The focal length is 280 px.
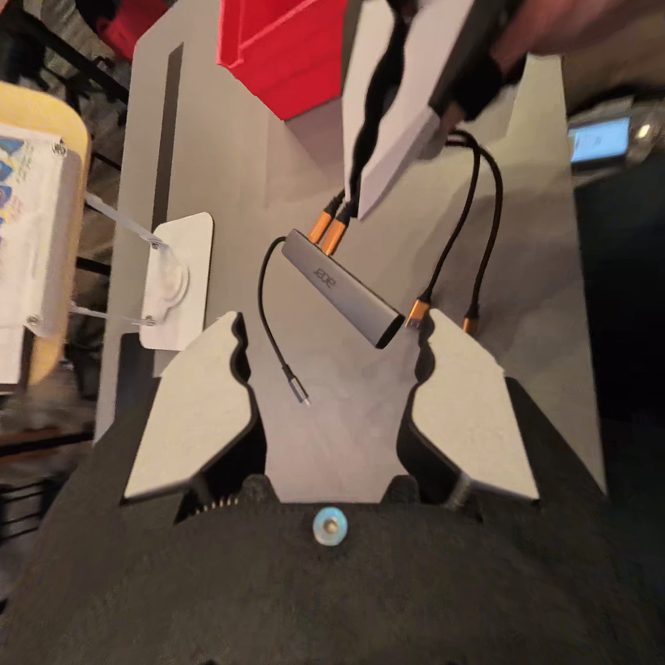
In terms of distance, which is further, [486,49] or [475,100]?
[475,100]

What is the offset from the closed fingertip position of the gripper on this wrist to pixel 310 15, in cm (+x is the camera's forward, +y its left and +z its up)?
(12.1, 2.1, 28.9)

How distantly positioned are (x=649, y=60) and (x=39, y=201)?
137.8cm

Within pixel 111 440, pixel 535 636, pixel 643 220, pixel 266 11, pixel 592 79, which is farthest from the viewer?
pixel 592 79

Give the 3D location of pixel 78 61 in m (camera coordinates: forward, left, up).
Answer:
(1.720, 1.564, 1.671)

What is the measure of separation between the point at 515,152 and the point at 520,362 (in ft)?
0.624

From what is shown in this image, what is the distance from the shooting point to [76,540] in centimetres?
5.1

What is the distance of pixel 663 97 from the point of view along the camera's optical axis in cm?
50.3

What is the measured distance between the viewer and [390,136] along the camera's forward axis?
0.474 feet

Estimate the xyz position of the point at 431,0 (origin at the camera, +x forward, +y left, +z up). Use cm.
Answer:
(12.3, -4.4, 14.6)

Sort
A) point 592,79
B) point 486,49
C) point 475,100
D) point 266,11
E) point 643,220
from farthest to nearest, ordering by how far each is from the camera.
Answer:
1. point 592,79
2. point 266,11
3. point 643,220
4. point 475,100
5. point 486,49

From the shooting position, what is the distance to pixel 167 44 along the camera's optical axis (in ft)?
1.891

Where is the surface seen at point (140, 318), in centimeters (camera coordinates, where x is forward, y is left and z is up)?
(51.8, 35.7, 2.7)

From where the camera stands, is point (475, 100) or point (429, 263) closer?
point (475, 100)

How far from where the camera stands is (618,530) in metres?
0.228

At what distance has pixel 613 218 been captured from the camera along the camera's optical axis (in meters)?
0.262

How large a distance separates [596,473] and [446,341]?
210 mm

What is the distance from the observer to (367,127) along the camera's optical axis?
0.155m

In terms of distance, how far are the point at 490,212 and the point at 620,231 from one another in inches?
4.77

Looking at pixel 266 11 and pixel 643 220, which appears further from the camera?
pixel 266 11

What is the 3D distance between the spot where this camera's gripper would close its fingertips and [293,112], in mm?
373

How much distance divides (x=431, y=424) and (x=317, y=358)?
0.261 m

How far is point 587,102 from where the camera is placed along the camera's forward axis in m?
0.533

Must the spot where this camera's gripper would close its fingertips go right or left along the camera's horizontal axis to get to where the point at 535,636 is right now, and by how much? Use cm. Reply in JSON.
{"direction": "right", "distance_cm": 2.7}

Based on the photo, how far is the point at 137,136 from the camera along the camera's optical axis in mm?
596

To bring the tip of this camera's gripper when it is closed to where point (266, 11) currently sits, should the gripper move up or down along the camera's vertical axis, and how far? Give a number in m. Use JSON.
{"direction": "up", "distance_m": 0.419}

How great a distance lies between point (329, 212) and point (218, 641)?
7.52 inches
